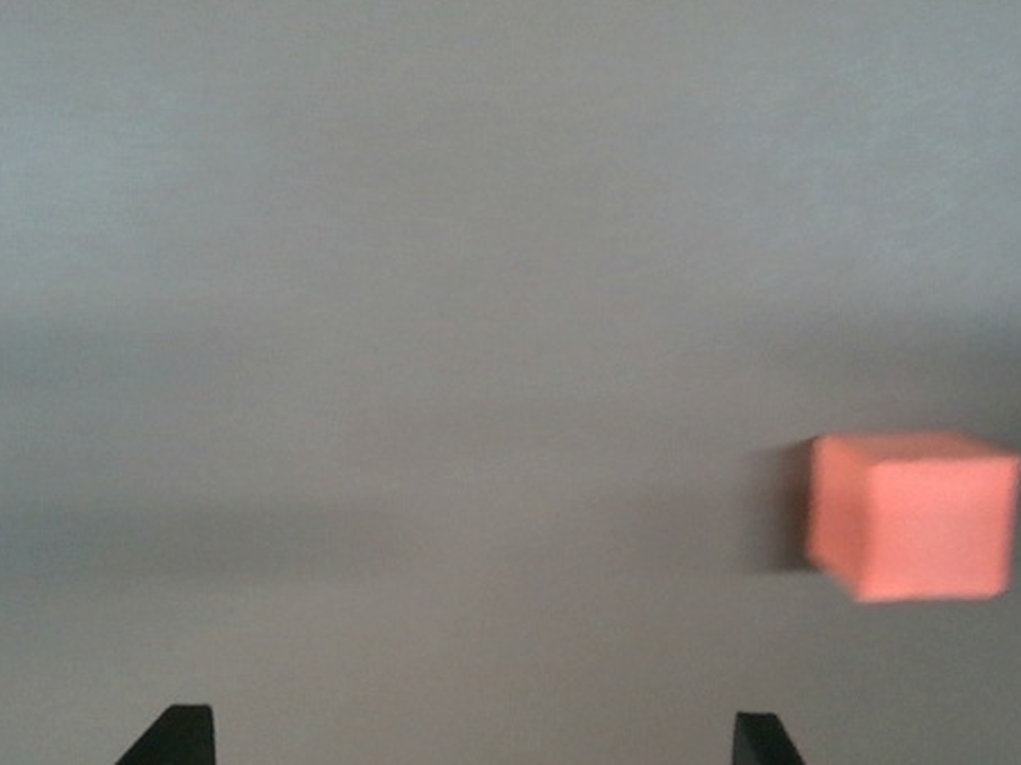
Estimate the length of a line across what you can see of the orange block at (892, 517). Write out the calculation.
Actual size ≈ 8.4 cm
Edge pixels: (811, 517), (1013, 517)
Size in the image = 1013 - 811 = 202 px
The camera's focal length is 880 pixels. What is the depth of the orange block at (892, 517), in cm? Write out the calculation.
Depth = focal length × actual size / size in the image = 880 × 8.4 / 202 = 36.6 cm
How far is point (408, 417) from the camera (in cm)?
40.3
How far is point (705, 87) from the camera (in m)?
0.378
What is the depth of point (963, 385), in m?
0.405
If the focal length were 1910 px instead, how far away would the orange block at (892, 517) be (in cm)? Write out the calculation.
Depth = focal length × actual size / size in the image = 1910 × 8.4 / 202 = 79.4 cm
